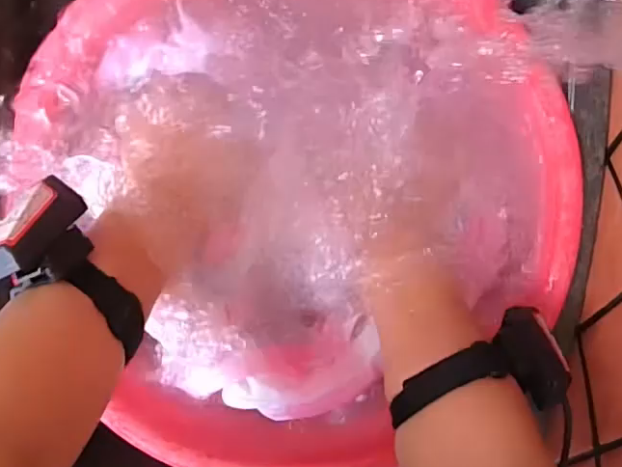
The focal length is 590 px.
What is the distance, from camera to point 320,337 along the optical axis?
0.45 meters

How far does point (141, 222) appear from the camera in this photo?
1.136 feet

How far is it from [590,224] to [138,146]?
35.4 centimetres

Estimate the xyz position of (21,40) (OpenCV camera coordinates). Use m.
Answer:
(-0.216, -0.150, 0.397)

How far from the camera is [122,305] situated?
31.5 centimetres

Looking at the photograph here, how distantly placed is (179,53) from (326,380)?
254 mm

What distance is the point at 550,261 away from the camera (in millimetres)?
440

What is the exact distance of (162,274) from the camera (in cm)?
35.5

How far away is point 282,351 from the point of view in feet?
1.45

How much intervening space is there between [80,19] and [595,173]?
40.0 cm

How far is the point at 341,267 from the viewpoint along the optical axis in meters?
0.41

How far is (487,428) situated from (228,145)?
9.63 inches

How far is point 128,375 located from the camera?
47.4 centimetres

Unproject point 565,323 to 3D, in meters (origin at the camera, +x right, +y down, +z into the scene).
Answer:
(0.218, 0.074, 0.464)

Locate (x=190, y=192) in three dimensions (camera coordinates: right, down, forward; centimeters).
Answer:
(-8.2, -2.8, 39.8)

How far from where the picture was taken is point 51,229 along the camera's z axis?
29.3 cm
